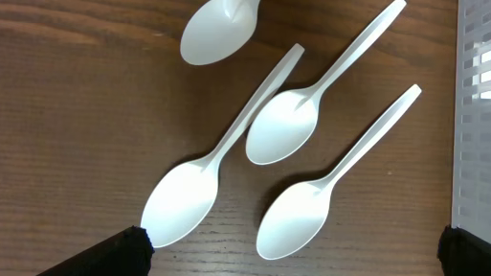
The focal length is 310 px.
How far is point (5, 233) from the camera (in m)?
0.196
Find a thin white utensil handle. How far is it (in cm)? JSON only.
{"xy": [380, 127], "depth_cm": 23.2}
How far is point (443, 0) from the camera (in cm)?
24.2
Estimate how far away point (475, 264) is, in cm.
7.8
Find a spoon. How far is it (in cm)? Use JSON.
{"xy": [284, 124], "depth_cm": 21.2}
